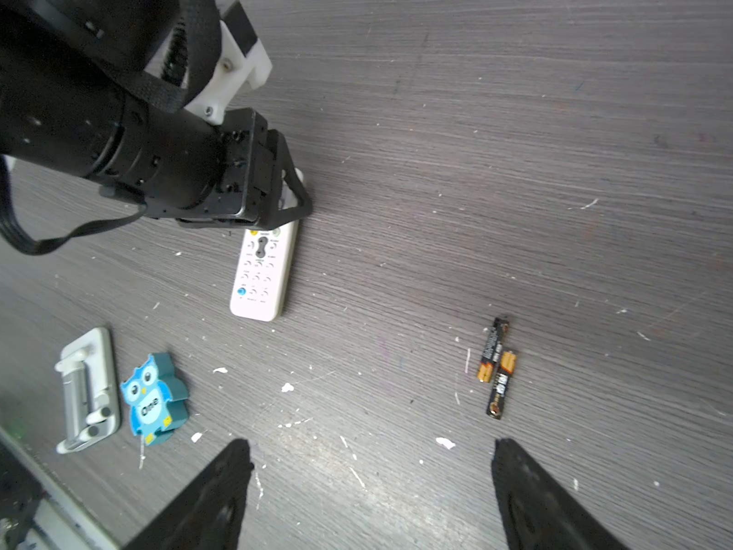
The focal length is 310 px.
Q: Range to the spot at pixel (268, 277) (mm)? Leave out the unit.
A: 282
Q: In this picture, how far from the camera is the spot at pixel (411, 353) (mm)? Leave out the unit.
A: 240
Q: Compute the depth of the spot at pixel (78, 390) in camera coordinates. [mm] Leave out the unit.
A: 325
Q: closest to cam between the spot at pixel (60, 358) and the spot at pixel (348, 89)?
A: spot at pixel (348, 89)
Q: Measure how far the spot at pixel (78, 390) and the spot at pixel (411, 353) are from each other. [mm] Leave out the unit.
A: 349
Q: Where along the depth axis is the spot at pixel (392, 96), counting from the camera (mm)? Leave out the unit.
A: 290
